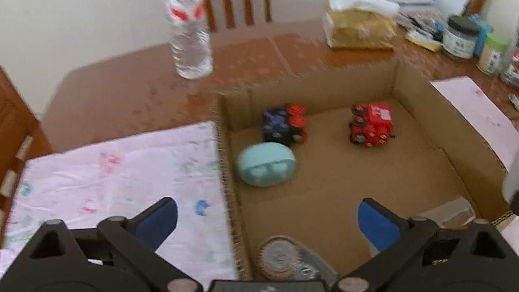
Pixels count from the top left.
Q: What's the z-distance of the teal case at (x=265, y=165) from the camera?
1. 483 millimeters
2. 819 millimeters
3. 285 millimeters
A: 3. 285 millimeters
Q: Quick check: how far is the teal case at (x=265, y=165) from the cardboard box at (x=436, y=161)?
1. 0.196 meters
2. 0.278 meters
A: 1. 0.196 meters
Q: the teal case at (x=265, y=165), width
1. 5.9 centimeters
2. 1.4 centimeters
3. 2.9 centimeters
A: 1. 5.9 centimeters
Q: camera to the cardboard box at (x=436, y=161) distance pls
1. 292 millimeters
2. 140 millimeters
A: 1. 292 millimeters
